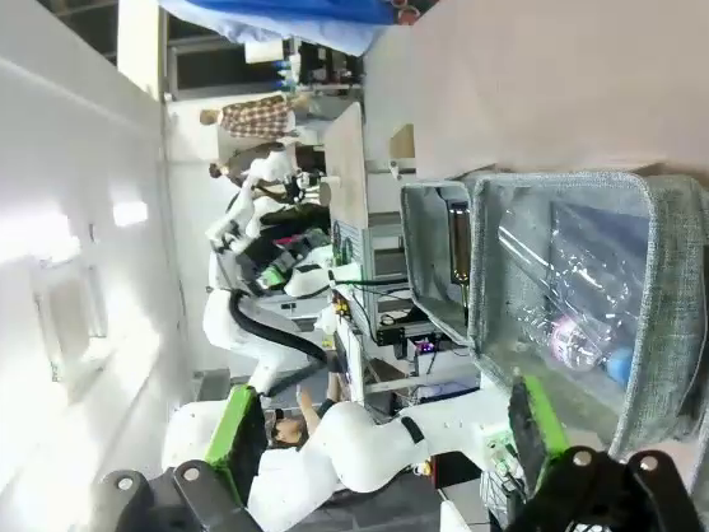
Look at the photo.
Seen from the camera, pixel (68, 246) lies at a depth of 2909 millimeters.
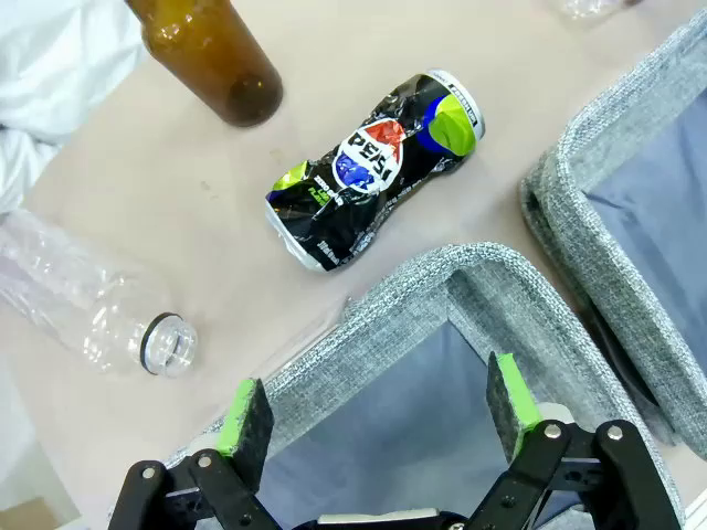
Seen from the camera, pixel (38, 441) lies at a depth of 291 millimeters.
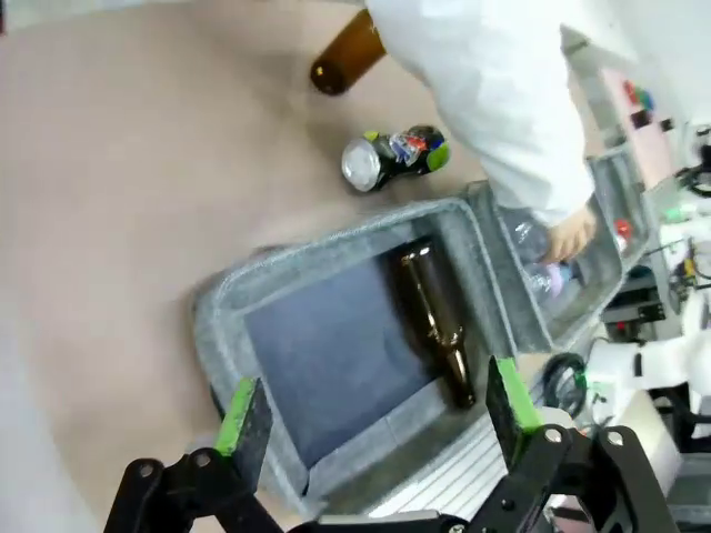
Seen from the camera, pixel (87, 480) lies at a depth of 245 millimeters.
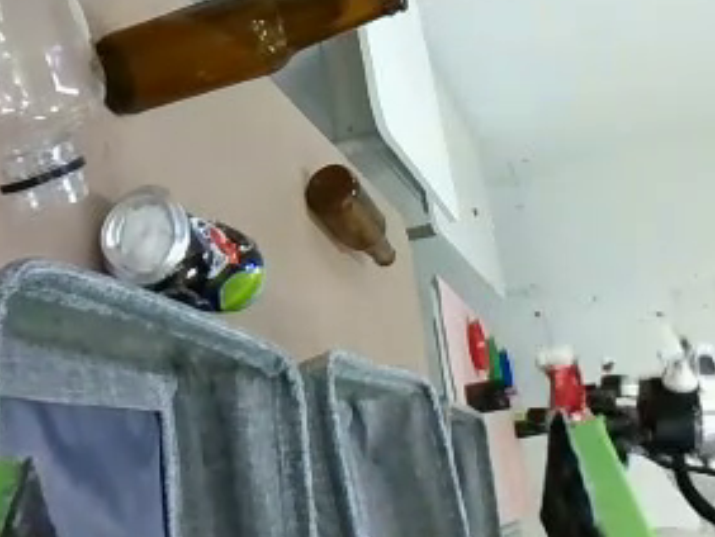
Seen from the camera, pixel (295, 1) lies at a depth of 510 millimeters.
